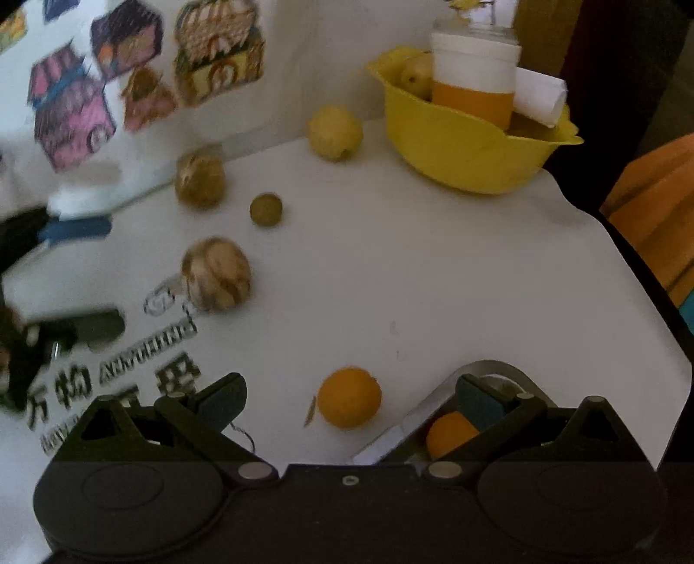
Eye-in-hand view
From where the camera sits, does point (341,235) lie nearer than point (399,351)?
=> no
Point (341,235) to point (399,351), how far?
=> 10.6 centimetres
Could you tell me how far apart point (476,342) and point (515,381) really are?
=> 4.2 centimetres
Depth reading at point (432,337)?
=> 21.4 centimetres
